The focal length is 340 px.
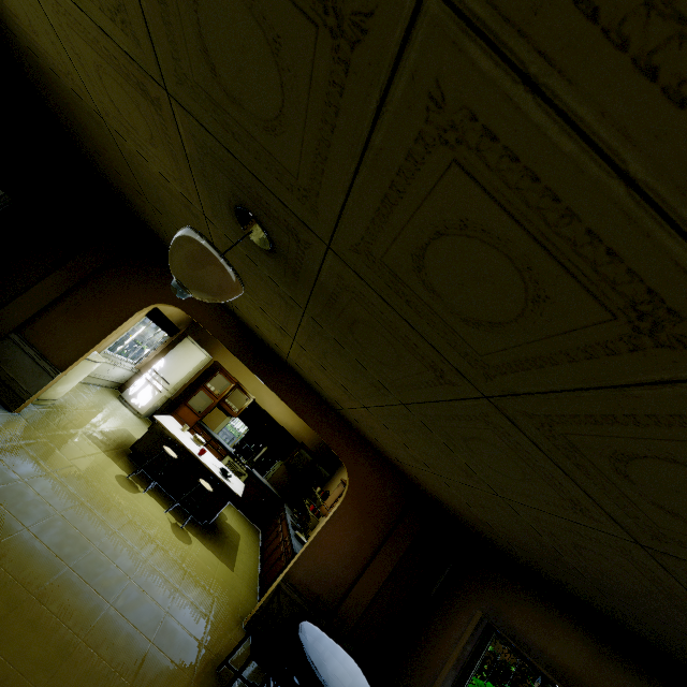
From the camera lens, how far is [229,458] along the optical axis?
868cm

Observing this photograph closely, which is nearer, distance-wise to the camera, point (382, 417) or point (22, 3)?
point (22, 3)

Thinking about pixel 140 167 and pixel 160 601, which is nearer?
pixel 140 167

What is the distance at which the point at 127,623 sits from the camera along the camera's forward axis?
3.04 m

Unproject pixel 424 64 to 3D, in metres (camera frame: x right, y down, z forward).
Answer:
(0.17, -0.58, 0.71)

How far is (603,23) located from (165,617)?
4.90 m

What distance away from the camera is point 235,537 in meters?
6.85

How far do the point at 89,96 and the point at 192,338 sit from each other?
8031 mm

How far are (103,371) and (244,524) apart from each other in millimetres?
4728

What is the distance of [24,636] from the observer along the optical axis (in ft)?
7.52

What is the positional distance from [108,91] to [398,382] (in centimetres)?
247

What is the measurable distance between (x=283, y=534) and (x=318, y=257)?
676 centimetres

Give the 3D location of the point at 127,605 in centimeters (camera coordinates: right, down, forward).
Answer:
(-202, 245, 320)

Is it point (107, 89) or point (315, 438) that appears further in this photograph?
point (315, 438)

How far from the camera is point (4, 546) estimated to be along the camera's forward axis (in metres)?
2.72

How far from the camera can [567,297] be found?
0.89m

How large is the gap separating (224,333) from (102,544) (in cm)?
283

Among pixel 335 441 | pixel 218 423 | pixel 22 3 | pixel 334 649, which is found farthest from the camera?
pixel 218 423

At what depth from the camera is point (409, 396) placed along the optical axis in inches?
91.1

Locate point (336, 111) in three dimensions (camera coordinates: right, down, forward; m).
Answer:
(-0.02, -0.65, 0.96)

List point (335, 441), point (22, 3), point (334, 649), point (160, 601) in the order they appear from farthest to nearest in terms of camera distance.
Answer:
point (335, 441) → point (334, 649) → point (160, 601) → point (22, 3)

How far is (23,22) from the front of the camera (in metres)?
2.15

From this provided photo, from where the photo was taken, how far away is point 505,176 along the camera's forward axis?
30.3 inches
